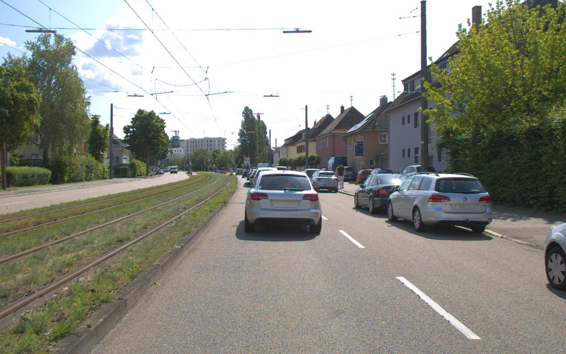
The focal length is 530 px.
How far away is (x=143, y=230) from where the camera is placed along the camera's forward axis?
12.1m

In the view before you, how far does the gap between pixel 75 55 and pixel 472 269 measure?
2257 inches

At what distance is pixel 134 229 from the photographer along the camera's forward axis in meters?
11.9

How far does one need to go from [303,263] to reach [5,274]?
432 cm

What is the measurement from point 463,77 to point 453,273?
58.4 feet

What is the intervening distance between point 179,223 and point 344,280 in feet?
21.4

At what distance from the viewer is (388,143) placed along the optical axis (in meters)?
51.7

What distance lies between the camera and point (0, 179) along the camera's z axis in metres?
41.6

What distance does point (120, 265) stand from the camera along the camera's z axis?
7.52 metres

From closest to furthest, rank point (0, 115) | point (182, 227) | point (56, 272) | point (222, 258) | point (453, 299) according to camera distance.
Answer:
point (453, 299), point (56, 272), point (222, 258), point (182, 227), point (0, 115)

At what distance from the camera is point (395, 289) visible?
22.8 ft

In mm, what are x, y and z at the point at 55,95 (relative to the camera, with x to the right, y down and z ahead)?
(-25157, -8576, 58864)

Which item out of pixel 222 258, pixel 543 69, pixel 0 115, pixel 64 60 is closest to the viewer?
pixel 222 258

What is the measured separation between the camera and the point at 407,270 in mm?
8160

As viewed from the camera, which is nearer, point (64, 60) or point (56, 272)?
point (56, 272)

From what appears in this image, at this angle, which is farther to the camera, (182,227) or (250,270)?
(182,227)

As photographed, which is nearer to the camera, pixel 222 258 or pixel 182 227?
pixel 222 258

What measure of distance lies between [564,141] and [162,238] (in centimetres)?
1347

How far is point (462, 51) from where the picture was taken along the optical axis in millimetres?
23125

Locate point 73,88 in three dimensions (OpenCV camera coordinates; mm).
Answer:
(-22298, -8994, 56491)

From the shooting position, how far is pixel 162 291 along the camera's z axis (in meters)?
6.62

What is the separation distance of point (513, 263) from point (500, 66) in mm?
16929

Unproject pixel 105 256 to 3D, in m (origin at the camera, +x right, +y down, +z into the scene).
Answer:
(-2.90, 1.23, 8.74)
